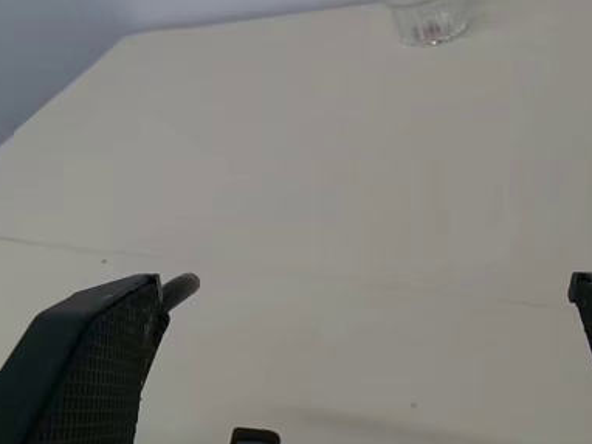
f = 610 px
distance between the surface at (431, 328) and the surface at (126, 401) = 0.25m
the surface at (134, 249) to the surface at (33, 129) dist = 0.37m
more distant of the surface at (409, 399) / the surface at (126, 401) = the surface at (409, 399)
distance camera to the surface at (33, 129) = 0.75m
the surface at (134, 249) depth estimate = 0.46m
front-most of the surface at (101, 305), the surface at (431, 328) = the surface at (101, 305)
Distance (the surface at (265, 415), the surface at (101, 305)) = 0.25m
